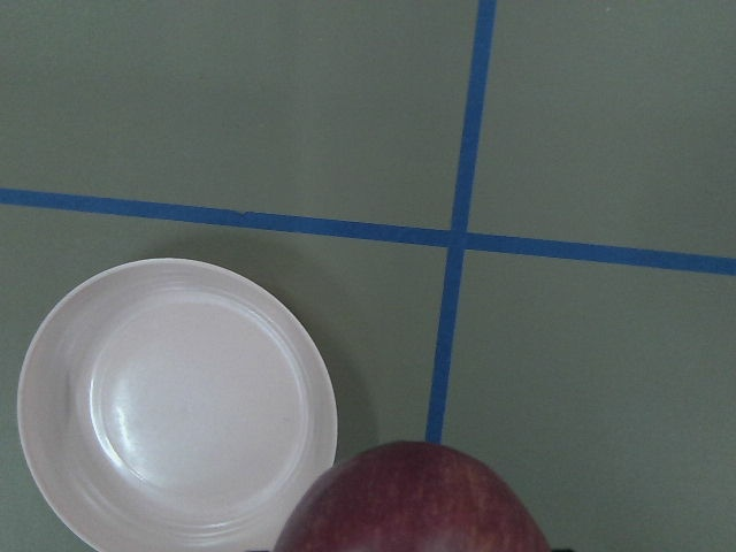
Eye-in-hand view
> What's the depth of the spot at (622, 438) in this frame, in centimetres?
33.5
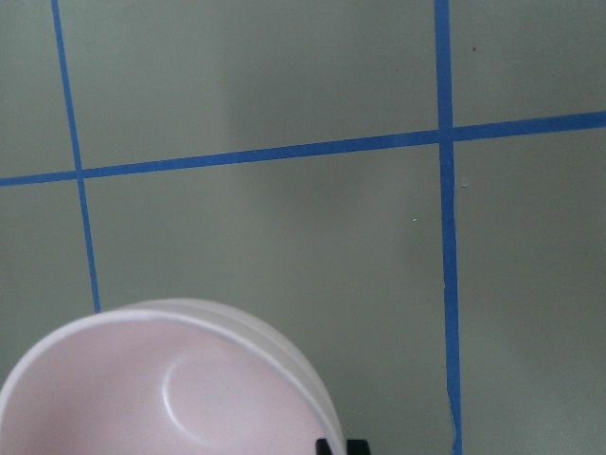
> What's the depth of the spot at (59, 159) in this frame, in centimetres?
49.8
